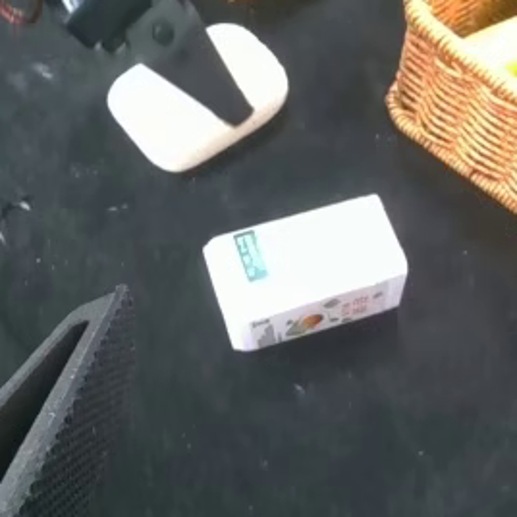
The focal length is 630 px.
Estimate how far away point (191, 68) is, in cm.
24.7
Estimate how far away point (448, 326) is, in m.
0.300
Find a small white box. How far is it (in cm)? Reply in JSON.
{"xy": [305, 271], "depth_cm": 26.5}
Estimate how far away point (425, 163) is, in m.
0.335
